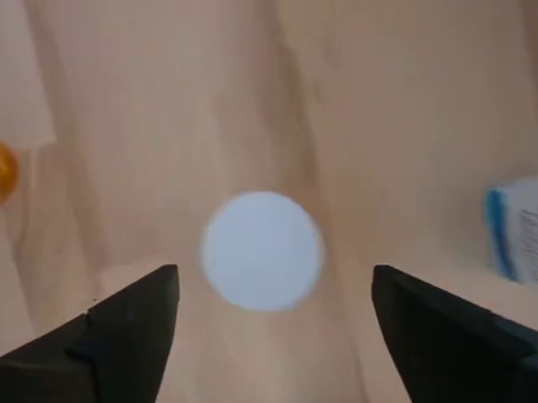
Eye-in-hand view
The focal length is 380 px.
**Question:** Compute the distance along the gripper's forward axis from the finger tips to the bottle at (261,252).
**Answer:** 0.030 meters

